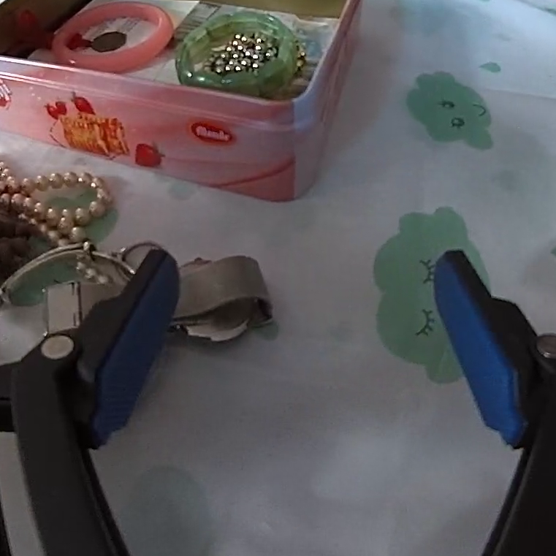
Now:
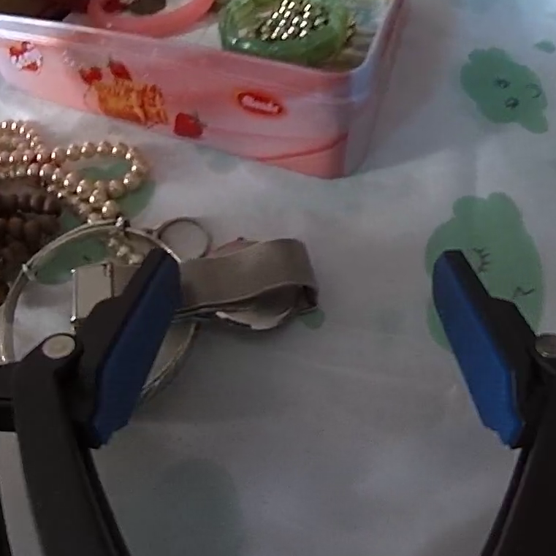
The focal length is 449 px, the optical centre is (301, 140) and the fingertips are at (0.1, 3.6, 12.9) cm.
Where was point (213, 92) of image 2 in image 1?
[170, 123]
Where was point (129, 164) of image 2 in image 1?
[94, 193]
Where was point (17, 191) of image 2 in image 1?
out of view
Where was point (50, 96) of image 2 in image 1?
[19, 130]
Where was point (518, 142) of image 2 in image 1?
[463, 158]
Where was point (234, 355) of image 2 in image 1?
[194, 367]
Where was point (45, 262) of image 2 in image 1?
[18, 285]
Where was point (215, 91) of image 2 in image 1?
[172, 123]
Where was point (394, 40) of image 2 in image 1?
[339, 69]
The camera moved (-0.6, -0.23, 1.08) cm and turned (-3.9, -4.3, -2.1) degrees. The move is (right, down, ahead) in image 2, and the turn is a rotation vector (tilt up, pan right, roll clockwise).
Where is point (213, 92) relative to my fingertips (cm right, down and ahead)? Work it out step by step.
Match in image 1: (170, 123)
Lens distortion: small
Without the rotation = (170, 123) rotated by (3.9, 4.3, 2.1) degrees = (207, 89)
Shift in x = 207 - 213 = -6 px, too small to triangulate
Depth: about 15.3 cm
Right of the camera = (x - centre x) * depth / focal length = (213 - 301) * 15.3 / 449 = -3.0 cm
Down from the camera = (y - centre y) * depth / focal length = (92 - 140) * 15.3 / 449 = -1.6 cm
From the fingertips = (right, down, depth) - fingertips = (-3.0, -1.6, 15.3) - (0.1, 3.6, 12.9) = (-3.1, -5.2, 2.4) cm
Between the fingers? no
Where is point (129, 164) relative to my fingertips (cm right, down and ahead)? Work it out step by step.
Match in image 1: (94, 193)
Lens distortion: too large to triangulate
Depth: about 16.6 cm
Right of the camera: about -6.7 cm
Down from the camera: about 0.9 cm
From the fingertips = (right, down, depth) - fingertips = (-6.7, 0.9, 16.6) - (0.1, 3.6, 12.9) = (-6.8, -2.7, 3.7) cm
Between the fingers? no
